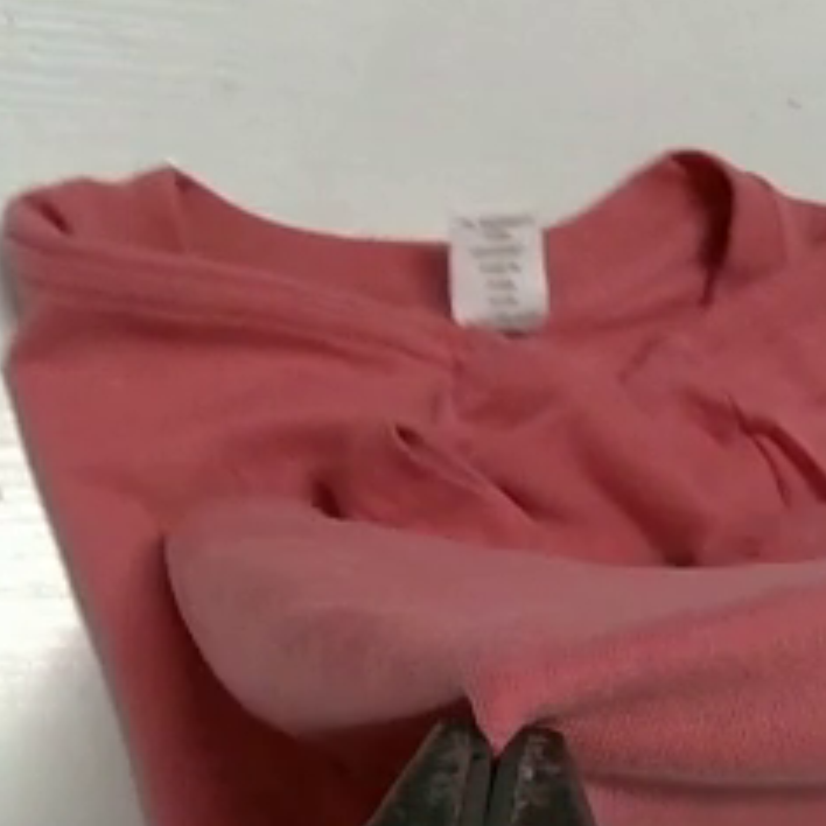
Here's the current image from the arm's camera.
Question: How far into the scene is the thing at (502,271), counting from the camera? Reply in plain English.
Answer: Somewhere near 366mm.

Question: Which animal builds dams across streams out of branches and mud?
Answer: The beaver

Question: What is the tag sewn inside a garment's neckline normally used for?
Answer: It usually tells you things like the size, the material and how to wash the garment.

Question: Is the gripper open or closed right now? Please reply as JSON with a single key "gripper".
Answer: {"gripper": "closed"}

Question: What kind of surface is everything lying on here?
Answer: It is lying on a plain white surface.

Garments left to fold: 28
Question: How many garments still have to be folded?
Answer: 28 garments

Question: How wide is the thing at (502,271), so I know how far to open the claw? Reply in plain English.
Answer: Maybe 26mm.

